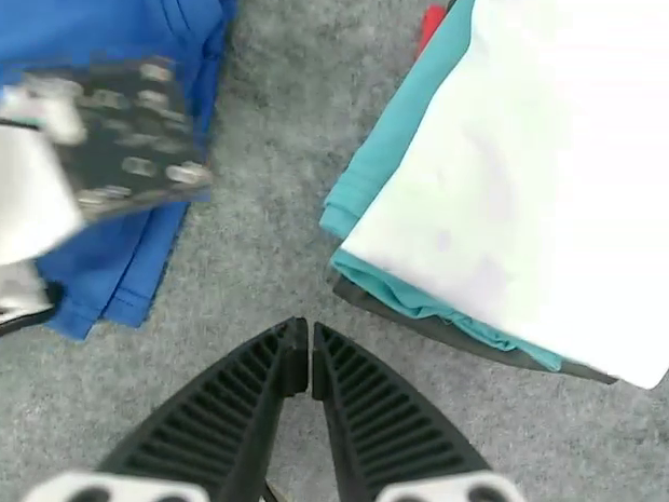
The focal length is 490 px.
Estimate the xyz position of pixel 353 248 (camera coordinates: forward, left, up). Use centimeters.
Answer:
(21.2, -0.8, 0.1)

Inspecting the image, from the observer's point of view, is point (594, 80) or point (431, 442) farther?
point (594, 80)

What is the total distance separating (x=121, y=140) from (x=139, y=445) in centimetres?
8.5

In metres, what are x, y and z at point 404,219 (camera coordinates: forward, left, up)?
(0.208, -0.030, 0.013)

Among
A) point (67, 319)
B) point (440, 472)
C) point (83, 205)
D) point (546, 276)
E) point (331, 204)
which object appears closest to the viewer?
point (440, 472)

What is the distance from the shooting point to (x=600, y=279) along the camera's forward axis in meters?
0.21

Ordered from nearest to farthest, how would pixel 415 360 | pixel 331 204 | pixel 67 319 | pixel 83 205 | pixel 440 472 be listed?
pixel 440 472 < pixel 83 205 < pixel 331 204 < pixel 67 319 < pixel 415 360

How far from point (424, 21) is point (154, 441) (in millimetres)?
259

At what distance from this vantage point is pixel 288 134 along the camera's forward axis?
0.27 metres

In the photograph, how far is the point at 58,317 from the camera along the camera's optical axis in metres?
0.25

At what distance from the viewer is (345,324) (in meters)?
0.28

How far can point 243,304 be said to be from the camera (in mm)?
269

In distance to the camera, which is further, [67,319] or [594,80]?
[67,319]

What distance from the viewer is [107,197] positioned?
133mm

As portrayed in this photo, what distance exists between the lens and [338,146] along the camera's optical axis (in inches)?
10.63

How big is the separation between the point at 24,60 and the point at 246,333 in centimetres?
17.7

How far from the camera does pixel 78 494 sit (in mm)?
69

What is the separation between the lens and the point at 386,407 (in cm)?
9.9

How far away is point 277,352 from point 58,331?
18.6cm

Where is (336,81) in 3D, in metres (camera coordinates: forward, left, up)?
(0.268, -0.001, 0.093)

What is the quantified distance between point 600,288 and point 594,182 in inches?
1.78

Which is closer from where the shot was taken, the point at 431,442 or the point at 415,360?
the point at 431,442

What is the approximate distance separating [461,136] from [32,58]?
21.3 cm
